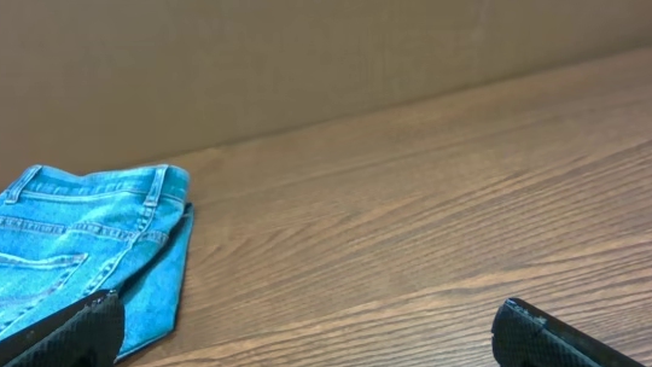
1. Find the brown wall. Give the pixel, then the depth in inches.
(287, 41), 21.4 inches
2. Depth of the spot at pixel (559, 143) from the viewer, in inches?
18.2 inches.
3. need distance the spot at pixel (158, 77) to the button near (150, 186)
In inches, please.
No button in view, so I can't say.
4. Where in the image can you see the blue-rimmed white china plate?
There isn't a blue-rimmed white china plate in this view.
